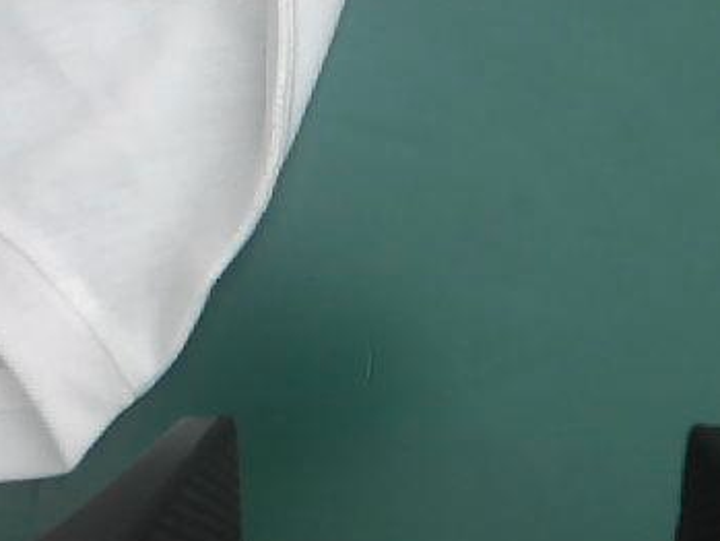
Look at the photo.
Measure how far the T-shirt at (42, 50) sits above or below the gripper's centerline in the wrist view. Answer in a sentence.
That's 0.025 metres up, gripper frame.
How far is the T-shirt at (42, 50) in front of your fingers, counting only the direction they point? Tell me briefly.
Close to 0.147 metres.
